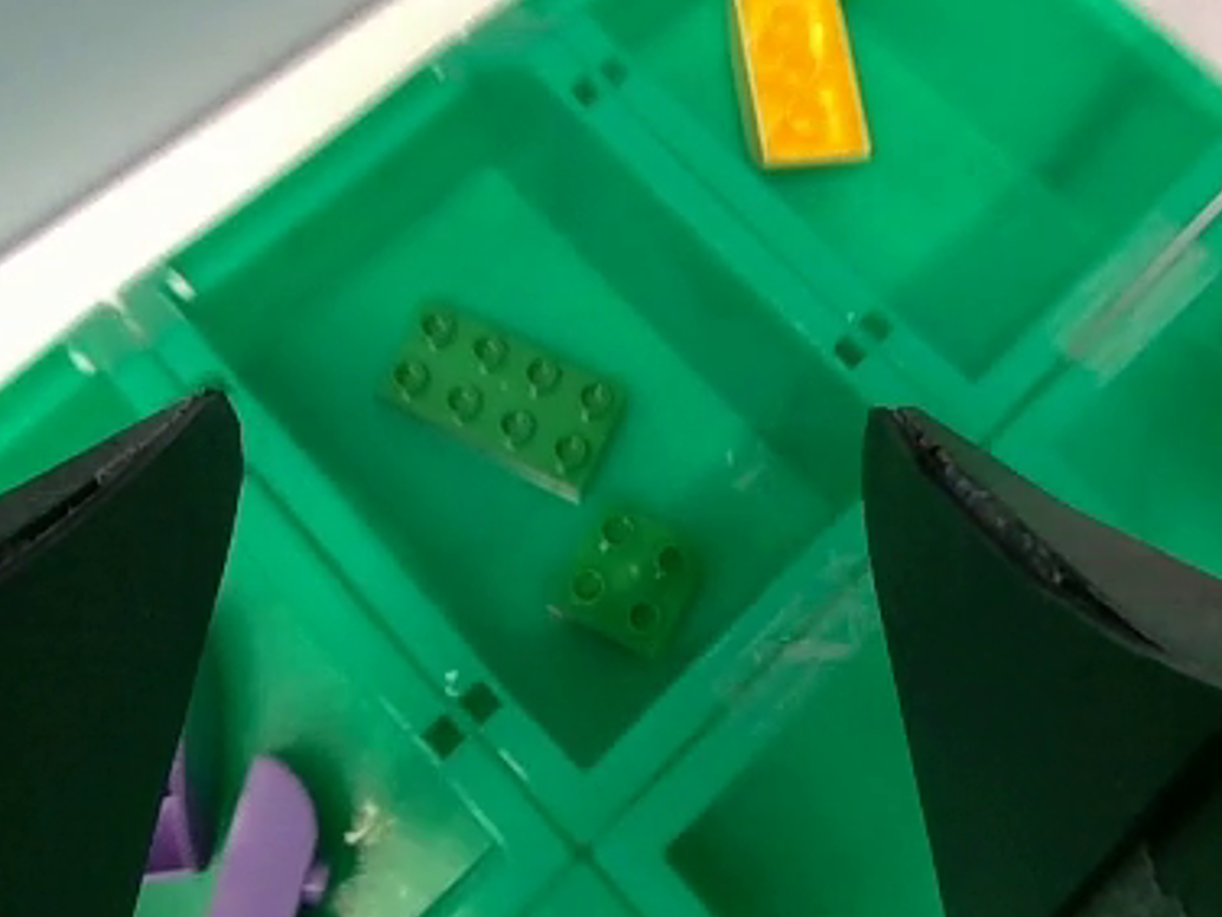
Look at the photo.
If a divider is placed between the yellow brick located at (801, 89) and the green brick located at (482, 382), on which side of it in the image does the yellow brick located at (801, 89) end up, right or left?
right
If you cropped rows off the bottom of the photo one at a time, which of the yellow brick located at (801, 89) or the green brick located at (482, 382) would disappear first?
the green brick
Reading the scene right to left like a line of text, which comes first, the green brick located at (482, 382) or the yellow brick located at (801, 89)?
the yellow brick
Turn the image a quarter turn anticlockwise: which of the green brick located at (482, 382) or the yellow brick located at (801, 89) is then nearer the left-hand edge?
the yellow brick
